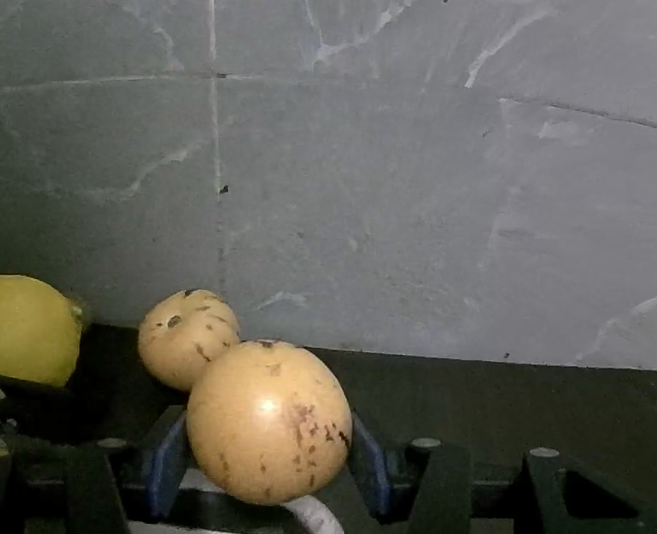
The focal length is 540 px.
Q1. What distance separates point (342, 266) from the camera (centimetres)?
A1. Point (342, 266) sits about 27.9 centimetres away.

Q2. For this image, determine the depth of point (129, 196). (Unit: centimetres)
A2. 26.0 centimetres from the camera.

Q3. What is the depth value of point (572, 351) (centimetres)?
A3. The depth is 30.3 centimetres.

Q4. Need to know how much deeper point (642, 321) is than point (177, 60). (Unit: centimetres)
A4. By about 7.0 centimetres.

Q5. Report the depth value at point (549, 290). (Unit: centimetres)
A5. Roughly 27.8 centimetres from the viewpoint.

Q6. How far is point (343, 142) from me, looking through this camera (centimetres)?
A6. Maybe 23.6 centimetres.

